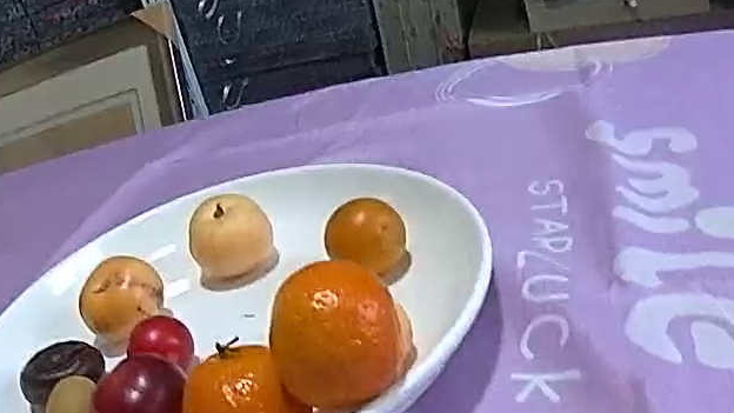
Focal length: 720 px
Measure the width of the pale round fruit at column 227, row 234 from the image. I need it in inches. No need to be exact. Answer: 2 inches
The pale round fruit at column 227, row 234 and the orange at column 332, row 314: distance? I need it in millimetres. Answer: Just about 163 millimetres.
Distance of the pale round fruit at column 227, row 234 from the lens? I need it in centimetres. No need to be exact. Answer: It's about 37 centimetres away.
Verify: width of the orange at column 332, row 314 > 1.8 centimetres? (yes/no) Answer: yes
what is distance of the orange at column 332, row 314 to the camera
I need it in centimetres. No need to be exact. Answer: It's about 22 centimetres away.
